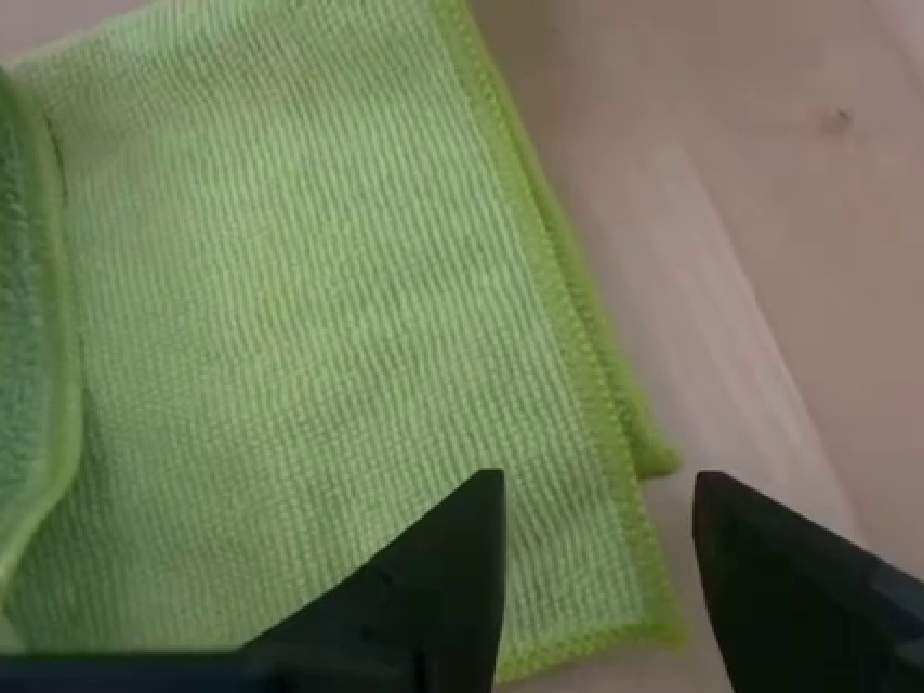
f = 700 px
Hey, is the green towel at x=327, y=312 within 10 cm of your fingertips right now? (Y/N) Y
